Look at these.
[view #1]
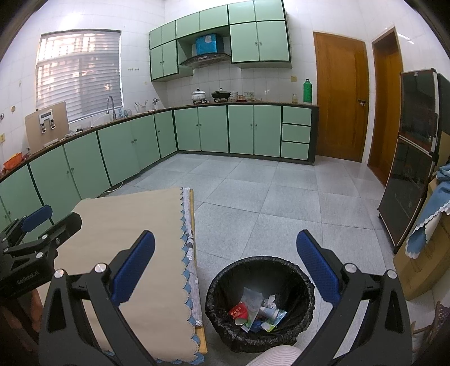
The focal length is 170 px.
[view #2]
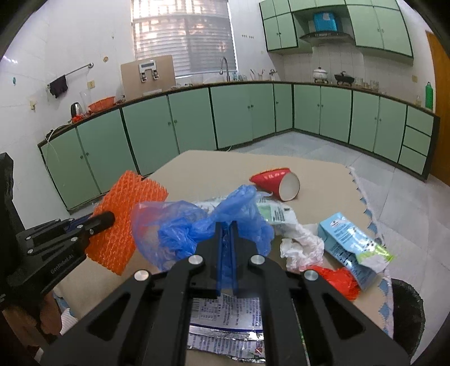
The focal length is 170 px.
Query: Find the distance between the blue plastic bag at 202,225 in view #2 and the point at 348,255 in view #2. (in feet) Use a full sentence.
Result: The direct distance between the blue plastic bag at 202,225 in view #2 and the point at 348,255 in view #2 works out to 0.6 ft.
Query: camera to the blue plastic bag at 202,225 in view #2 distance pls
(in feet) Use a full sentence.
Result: The z-distance from the camera to the blue plastic bag at 202,225 in view #2 is 0.4 ft.
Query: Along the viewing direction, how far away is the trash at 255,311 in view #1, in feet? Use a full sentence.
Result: The camera sees the trash at 255,311 in view #1 at a depth of 1.6 ft.
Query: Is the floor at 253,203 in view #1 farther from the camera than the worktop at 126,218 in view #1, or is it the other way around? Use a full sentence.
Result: When the floor at 253,203 in view #1 and the worktop at 126,218 in view #1 are compared by camera distance, the farther is the floor.
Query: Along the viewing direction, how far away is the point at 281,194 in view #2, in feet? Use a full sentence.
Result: Measured from the camera, the point at 281,194 in view #2 is 1.0 ft away.
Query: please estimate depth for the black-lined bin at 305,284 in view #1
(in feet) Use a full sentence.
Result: The range from the camera to the black-lined bin at 305,284 in view #1 is 1.5 ft.
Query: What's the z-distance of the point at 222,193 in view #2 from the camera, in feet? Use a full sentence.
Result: The depth of the point at 222,193 in view #2 is 1.2 ft.
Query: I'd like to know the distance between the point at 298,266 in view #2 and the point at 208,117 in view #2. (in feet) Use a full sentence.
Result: As the crow flies, the point at 298,266 in view #2 to the point at 208,117 in view #2 is 5.6 ft.
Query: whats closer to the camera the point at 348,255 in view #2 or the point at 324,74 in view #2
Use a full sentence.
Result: Looking at the point at 348,255 in view #2 and the point at 324,74 in view #2, what sits nearer the lens is the point at 348,255 in view #2.
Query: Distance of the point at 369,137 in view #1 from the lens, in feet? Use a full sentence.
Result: The distance between the lens and the point at 369,137 in view #1 is 6.1 ft.
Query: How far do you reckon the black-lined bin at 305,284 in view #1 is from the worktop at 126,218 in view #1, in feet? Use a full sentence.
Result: The straight-line distance between the black-lined bin at 305,284 in view #1 and the worktop at 126,218 in view #1 is 2.1 ft.
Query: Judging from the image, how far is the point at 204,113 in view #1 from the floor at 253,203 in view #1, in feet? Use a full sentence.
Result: As the crow flies, the point at 204,113 in view #1 to the floor at 253,203 in view #1 is 5.2 ft.
